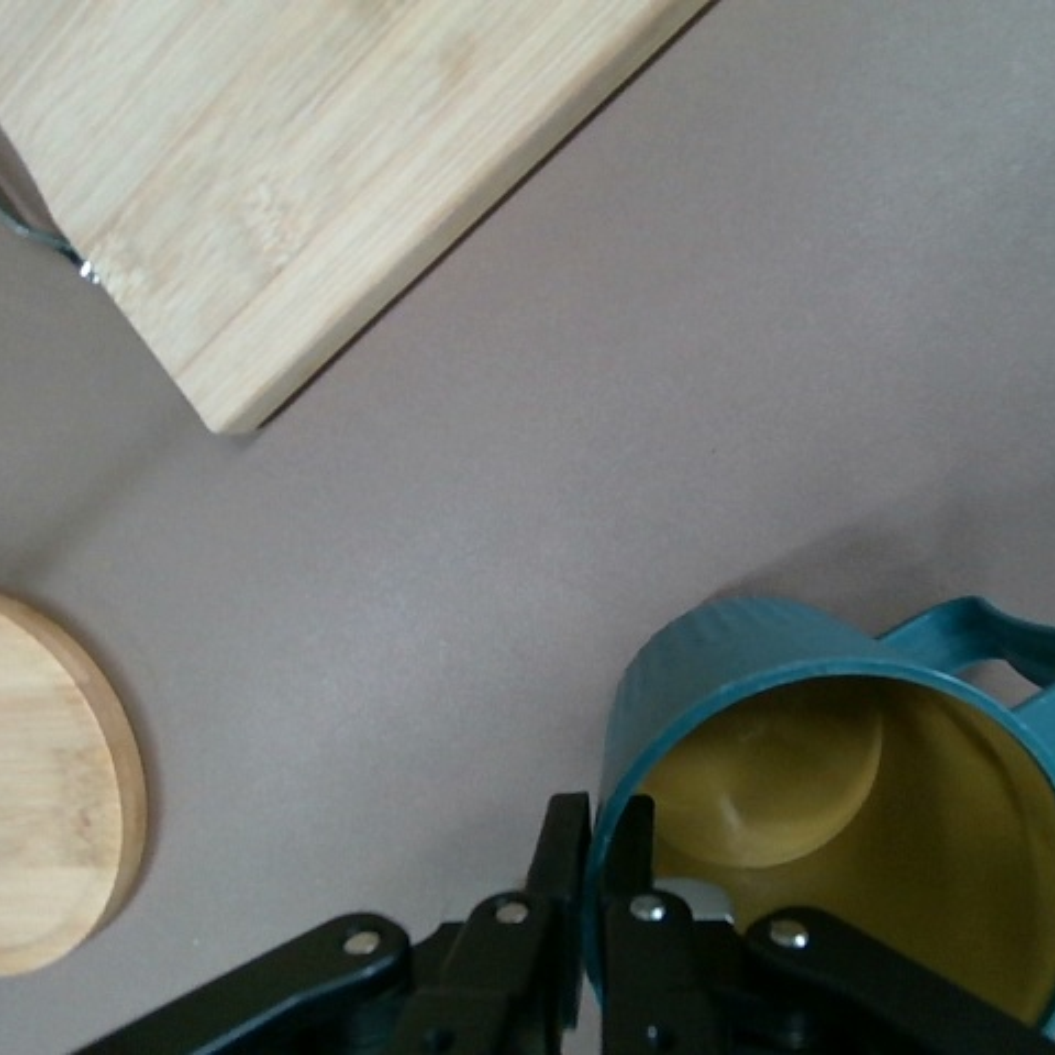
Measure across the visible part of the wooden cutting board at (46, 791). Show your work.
True size ≈ 11.7 cm
Opposite edges: (46, 620), (46, 963)
Size in the image = 963 - 620 = 343 px
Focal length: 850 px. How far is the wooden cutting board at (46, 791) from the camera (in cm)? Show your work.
Depth = focal length · true size / size in the image = 850 · 11.7 / 343 = 29.0 cm
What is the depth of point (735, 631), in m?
0.177
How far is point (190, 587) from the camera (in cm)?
26.4
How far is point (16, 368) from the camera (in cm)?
26.4
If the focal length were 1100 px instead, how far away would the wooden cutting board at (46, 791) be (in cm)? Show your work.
Depth = focal length · true size / size in the image = 1100 · 11.7 / 343 = 37.5 cm
